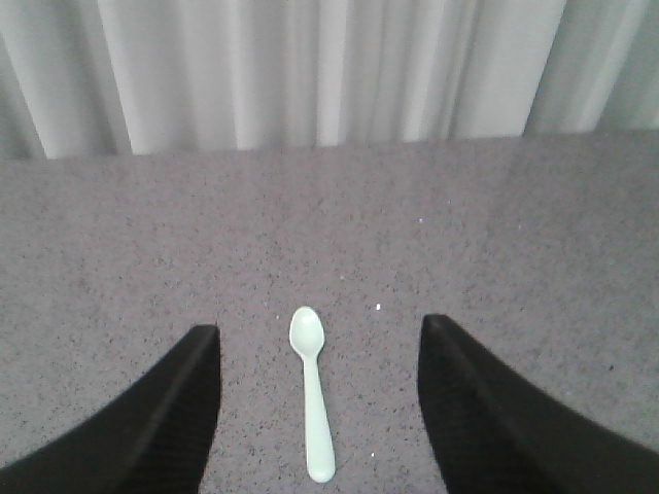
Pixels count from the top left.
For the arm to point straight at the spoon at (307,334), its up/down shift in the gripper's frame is 7.5 inches down.
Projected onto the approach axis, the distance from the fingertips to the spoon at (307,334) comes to 11.4 inches.
